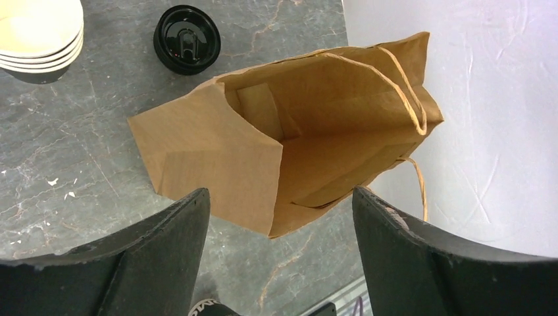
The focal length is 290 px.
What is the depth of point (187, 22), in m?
0.414
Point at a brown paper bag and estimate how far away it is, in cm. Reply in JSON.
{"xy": [287, 131], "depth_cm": 49.3}
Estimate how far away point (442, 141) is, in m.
0.588
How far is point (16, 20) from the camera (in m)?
0.220
